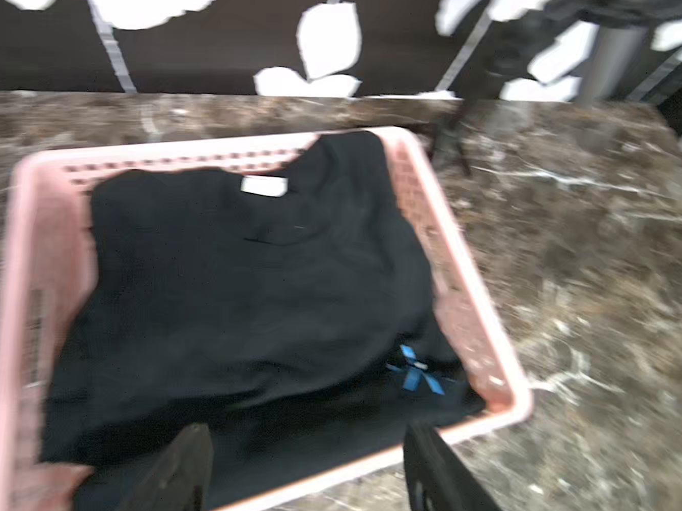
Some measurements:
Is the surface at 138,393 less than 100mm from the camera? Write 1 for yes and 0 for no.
0
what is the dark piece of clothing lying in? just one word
basket
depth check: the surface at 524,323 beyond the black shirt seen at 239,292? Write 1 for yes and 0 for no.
1
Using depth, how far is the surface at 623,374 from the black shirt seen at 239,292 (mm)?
418
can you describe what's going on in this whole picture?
a dark shirt with a white tag at the neck and a small blue mark is lying in a pink plastic basket on a brown marbled surface. two dark gripper fingers poke in from the bottom edge, and behind it all is a black backdrop with white leaf shapes.
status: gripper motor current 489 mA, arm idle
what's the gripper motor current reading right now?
489 mA
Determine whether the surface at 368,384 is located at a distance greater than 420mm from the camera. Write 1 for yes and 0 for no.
0
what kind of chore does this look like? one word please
laundry
